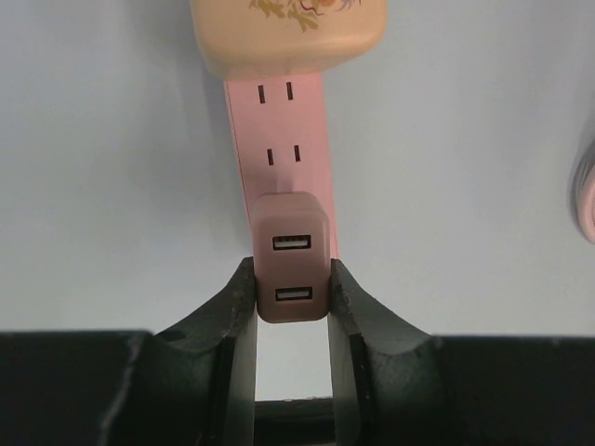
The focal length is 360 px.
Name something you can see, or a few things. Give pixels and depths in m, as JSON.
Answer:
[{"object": "pink power strip", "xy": [279, 121], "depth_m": 0.167}, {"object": "pink plug", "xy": [289, 228], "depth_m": 0.121}]

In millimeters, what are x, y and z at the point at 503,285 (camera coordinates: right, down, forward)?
(142, 42, 253)

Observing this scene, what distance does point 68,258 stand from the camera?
0.19 metres

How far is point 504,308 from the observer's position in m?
0.26

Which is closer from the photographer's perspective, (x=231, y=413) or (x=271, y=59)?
(x=231, y=413)

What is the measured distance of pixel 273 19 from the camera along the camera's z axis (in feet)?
0.33

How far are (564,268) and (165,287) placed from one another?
0.895 feet

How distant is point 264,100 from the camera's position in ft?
0.54

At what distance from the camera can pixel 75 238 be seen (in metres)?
0.19

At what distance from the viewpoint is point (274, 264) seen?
12.3cm

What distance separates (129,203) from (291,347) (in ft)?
0.43

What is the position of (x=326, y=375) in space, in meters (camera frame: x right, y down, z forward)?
(0.018, 0.102, 0.247)

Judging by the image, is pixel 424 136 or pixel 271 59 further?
pixel 424 136

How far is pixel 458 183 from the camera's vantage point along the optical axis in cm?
22.3

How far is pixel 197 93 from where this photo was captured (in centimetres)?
18.1

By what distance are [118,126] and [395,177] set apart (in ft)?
0.50

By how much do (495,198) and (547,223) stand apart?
0.05 meters

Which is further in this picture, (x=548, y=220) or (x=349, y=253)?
(x=548, y=220)
